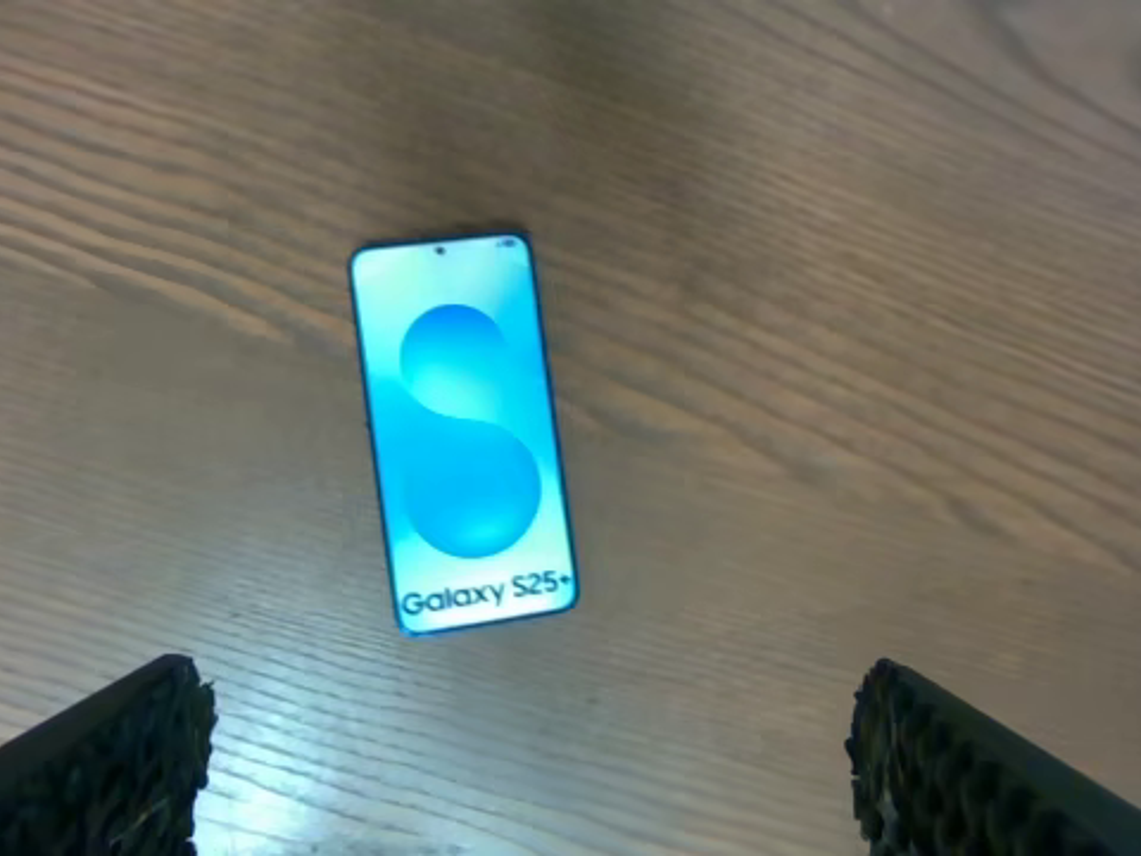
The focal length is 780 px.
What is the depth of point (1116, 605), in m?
0.364
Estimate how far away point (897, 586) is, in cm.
34.8
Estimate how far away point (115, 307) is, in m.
0.303
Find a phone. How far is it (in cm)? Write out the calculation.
Pixel: (445, 293)
Endpoints: (439, 241), (489, 620)
Span in the image = sqrt((489 - 439)**2 + (620 - 241)**2) = 382 px
Real span ~ 15.5 cm
Distance from the camera = focal length * real span / span in the image = 780 * 15.5 / 382 = 31.6 cm
